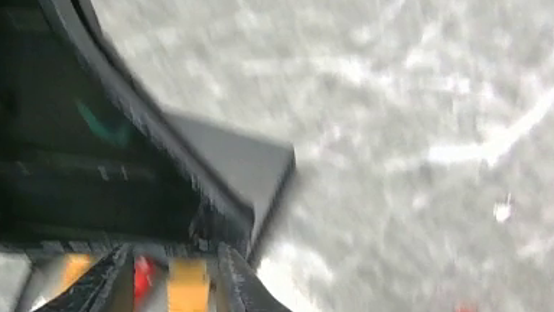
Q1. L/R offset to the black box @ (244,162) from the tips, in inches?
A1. Right 1.4 inches.

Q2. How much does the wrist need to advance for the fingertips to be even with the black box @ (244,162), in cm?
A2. 16.3 centimeters.

